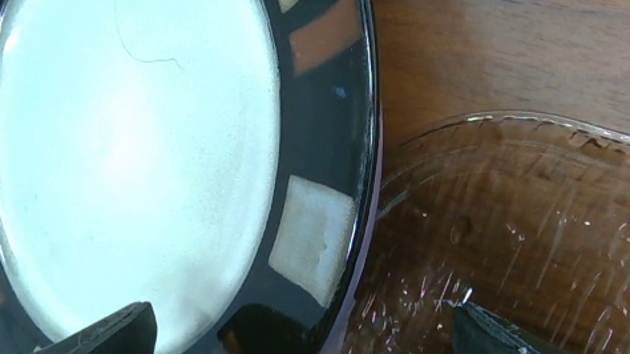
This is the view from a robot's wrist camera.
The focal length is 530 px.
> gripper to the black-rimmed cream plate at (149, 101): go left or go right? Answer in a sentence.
To grasp the black-rimmed cream plate at (149, 101), the jaws have to slide left.
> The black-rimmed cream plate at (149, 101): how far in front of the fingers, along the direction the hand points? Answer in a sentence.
The along-axis distance from the fingertips to the black-rimmed cream plate at (149, 101) works out to 66 mm.
